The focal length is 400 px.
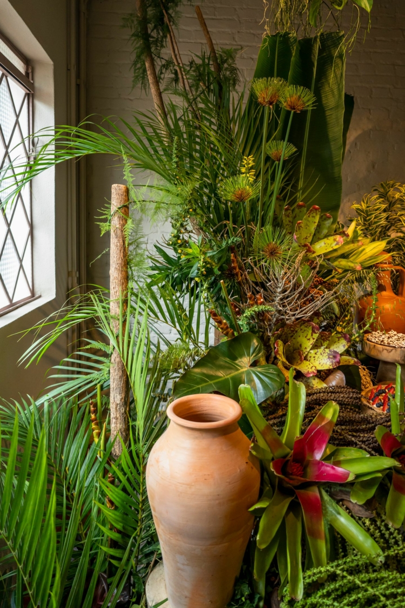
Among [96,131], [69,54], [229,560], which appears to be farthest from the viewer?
[96,131]

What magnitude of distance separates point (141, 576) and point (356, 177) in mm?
2562

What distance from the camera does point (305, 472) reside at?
2.86ft

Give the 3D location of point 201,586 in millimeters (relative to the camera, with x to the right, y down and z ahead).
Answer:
(-3, 562, 802)

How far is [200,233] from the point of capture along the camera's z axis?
150 centimetres

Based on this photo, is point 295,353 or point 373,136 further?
point 373,136

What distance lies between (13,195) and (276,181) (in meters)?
0.77

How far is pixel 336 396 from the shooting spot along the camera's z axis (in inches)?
40.5

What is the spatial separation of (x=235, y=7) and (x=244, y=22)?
10 centimetres

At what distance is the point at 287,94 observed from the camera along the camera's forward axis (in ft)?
3.70

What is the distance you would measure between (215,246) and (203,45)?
6.19 feet

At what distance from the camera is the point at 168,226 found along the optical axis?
2701mm

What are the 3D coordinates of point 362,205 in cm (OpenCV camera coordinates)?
(83, -51, 209)

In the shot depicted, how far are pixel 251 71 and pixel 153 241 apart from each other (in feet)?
4.06

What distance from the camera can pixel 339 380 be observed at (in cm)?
127

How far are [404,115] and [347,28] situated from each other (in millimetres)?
670

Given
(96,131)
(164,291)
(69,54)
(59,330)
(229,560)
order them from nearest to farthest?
(229,560)
(59,330)
(164,291)
(69,54)
(96,131)

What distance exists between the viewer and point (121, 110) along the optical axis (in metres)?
2.54

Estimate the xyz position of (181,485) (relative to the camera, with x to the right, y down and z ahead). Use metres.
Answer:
(-0.04, 0.33, 0.73)

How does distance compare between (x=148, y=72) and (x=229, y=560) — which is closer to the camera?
(x=229, y=560)

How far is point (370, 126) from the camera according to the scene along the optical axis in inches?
105

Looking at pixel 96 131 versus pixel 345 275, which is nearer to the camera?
pixel 345 275

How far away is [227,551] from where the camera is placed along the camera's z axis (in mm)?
770
